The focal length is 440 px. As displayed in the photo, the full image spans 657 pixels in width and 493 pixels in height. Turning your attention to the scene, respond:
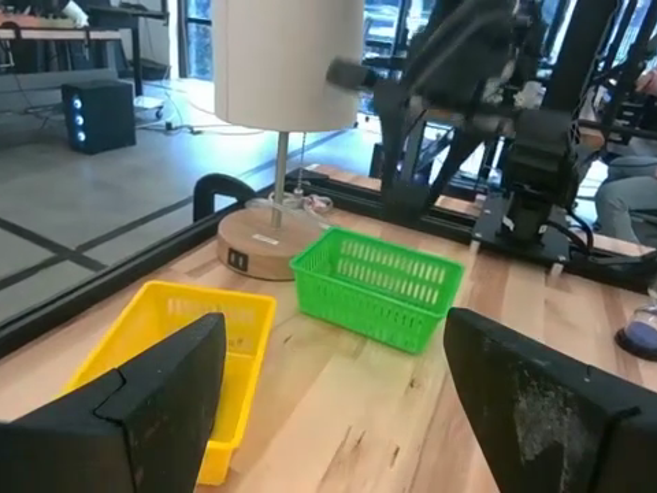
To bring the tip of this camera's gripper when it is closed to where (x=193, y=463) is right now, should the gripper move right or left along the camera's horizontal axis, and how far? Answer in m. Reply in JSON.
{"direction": "left", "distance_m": 0.028}

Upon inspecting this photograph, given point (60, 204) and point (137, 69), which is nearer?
point (60, 204)

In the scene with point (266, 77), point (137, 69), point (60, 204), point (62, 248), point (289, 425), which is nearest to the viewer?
point (289, 425)

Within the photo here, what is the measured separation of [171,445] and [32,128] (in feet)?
13.998

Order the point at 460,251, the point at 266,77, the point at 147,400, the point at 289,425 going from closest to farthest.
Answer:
the point at 147,400 → the point at 289,425 → the point at 266,77 → the point at 460,251

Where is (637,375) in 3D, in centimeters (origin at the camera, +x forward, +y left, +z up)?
(43.6, -29.2, -12.3)

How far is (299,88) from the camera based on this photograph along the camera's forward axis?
1.360 feet

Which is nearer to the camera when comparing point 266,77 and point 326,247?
point 266,77

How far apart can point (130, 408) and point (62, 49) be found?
413.6 cm

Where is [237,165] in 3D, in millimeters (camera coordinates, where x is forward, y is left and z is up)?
(3405, 710, 630)

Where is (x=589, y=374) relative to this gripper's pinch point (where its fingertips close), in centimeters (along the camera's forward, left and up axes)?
(-3.6, -3.9, -0.1)

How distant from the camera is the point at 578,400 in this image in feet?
0.216

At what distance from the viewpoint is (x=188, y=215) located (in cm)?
258.1

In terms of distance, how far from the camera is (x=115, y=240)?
7.243 ft

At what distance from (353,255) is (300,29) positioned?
0.790 feet

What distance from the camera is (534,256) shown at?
60.7cm

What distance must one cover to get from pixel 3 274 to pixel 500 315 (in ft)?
6.786

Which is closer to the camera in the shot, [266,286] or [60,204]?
[266,286]

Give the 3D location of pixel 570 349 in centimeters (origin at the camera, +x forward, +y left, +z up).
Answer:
(46.0, -24.3, -10.4)

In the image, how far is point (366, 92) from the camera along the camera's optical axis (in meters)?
0.357

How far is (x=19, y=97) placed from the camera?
319.8cm

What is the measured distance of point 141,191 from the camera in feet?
9.163

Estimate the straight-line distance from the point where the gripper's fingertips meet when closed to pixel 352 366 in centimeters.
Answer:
29.8

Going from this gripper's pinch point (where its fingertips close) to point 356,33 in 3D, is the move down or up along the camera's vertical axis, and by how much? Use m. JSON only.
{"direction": "up", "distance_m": 0.224}

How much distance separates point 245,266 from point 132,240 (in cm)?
196.5

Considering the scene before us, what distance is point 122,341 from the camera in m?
0.320

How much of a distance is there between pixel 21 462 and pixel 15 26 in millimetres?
3723
